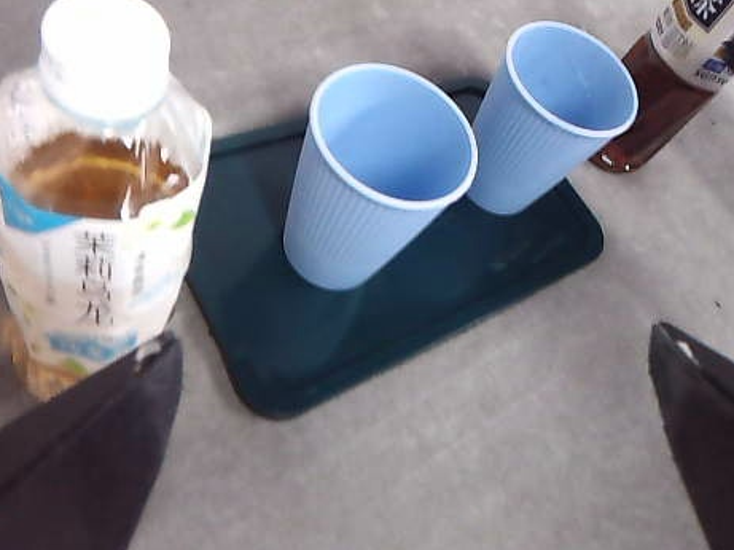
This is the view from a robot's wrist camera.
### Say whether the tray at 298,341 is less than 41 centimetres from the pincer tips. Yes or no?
Yes

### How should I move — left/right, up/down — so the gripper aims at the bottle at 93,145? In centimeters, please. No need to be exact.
9 centimetres left; 1 centimetre up

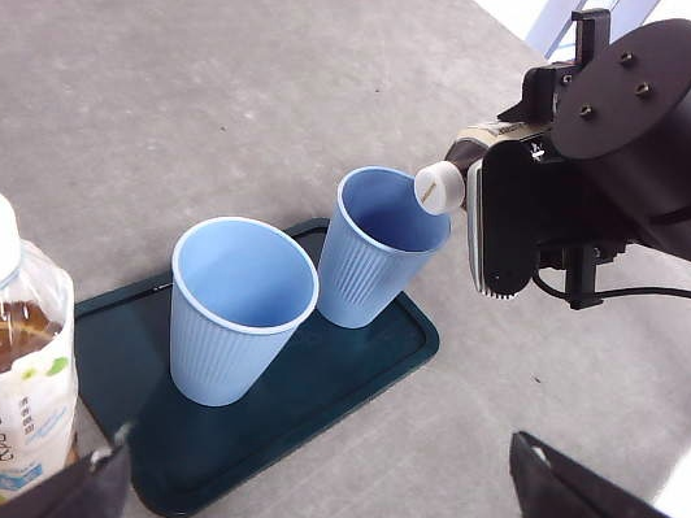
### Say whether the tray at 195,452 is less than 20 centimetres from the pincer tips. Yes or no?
No

